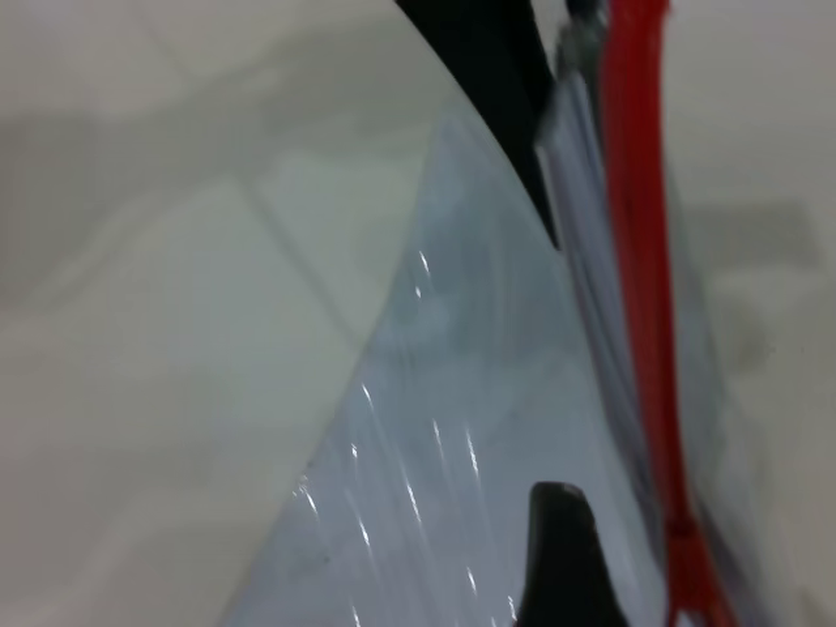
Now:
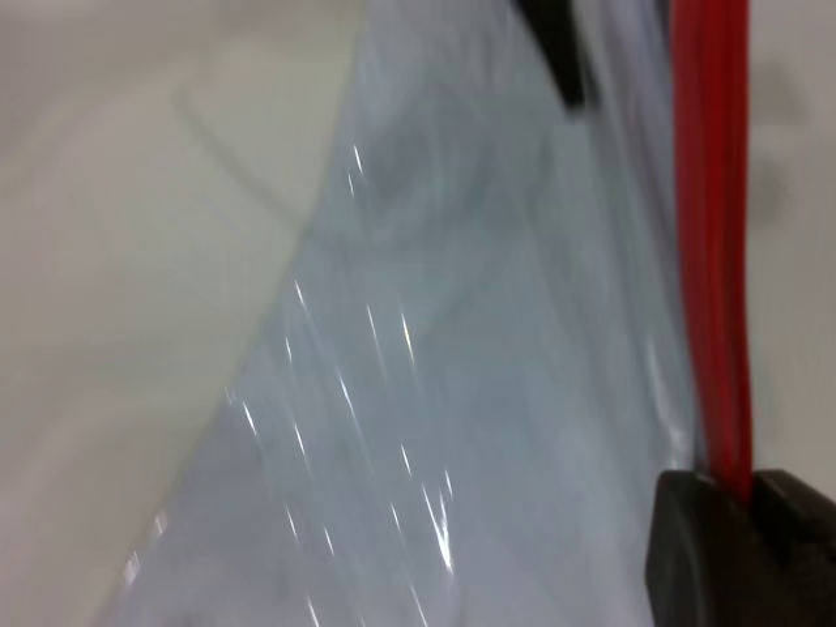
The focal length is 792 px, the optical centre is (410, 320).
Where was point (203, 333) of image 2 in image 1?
[257, 450]
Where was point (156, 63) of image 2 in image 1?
[227, 196]
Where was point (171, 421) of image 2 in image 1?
[222, 536]
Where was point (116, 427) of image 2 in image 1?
[170, 540]
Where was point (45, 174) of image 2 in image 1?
[118, 293]
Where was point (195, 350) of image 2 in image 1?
[249, 467]
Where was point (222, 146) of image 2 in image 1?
[284, 274]
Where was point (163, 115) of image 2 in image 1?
[231, 244]
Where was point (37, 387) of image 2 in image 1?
[96, 496]
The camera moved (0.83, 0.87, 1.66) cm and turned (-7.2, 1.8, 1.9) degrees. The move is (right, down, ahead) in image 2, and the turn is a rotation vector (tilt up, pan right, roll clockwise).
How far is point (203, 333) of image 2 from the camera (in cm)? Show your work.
Same point in image 1: (257, 450)
Lens distortion: small
Corrected for the turn = (257, 450) rotated by (7.2, -1.8, -1.9) degrees = (236, 355)
Parallax in x = 236 - 203 = 33 px
Pixels from centre = 236 - 410 = -174 px
Depth = (focal length * move right - pixels from centre * move ahead) / parallax = (792 * 0.83 - (-174) * 1.66) / 33 = (657.36 - (-288.84)) / 33 = 946.2 / 33 = 28.7 cm
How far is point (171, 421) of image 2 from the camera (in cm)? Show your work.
Same point in image 1: (222, 536)
Lens distortion: small
Corrected for the turn = (222, 536) rotated by (7.2, -1.8, -1.9) degrees = (206, 440)
Parallax in x = 206 - 171 = 35 px
Pixels from centre = 206 - 410 = -204 px
Depth = (focal length * move right - pixels from centre * move ahead) / parallax = (792 * 0.83 - (-204) * 1.66) / 35 = (657.36 - (-338.64)) / 35 = 996 / 35 = 28.5 cm
